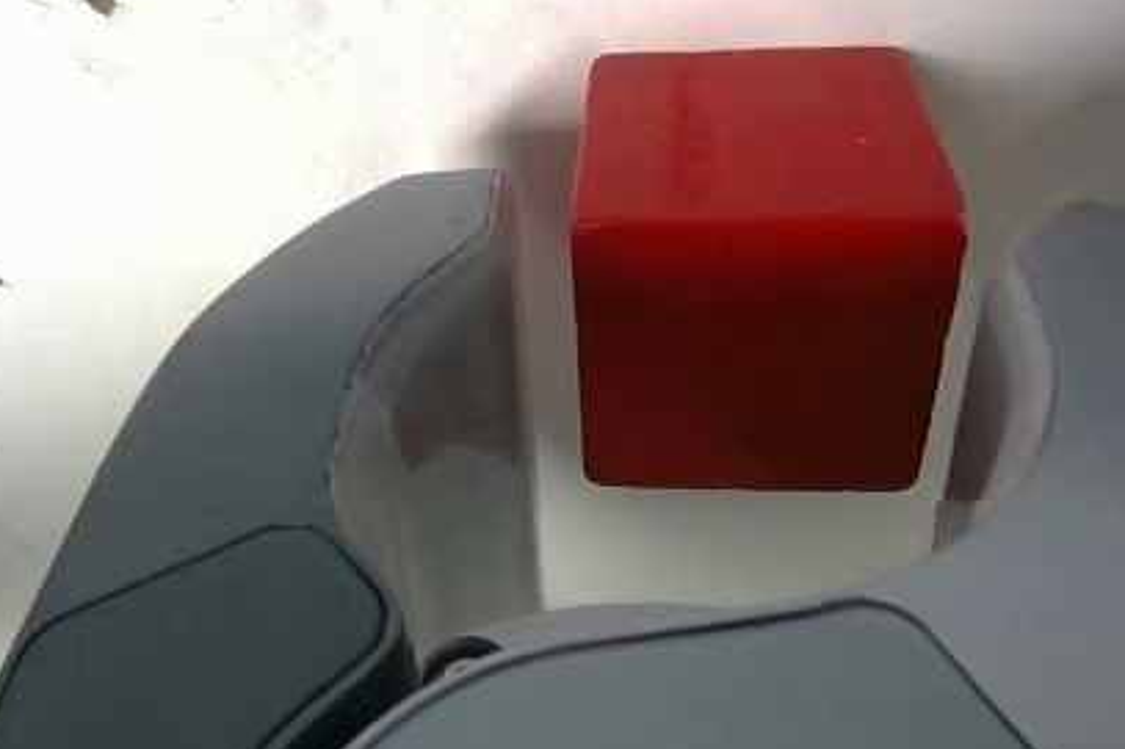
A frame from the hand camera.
how wide the red cube @ (x=767, y=203) is? Tell me briefly. Answer: The real width of the red cube @ (x=767, y=203) is roughly 1.5 inches.
Where along the depth axis is the red cube @ (x=767, y=203), counting from the camera? Tell me briefly. Answer: Seen from the camera, the red cube @ (x=767, y=203) lies at a depth of 4.4 inches.
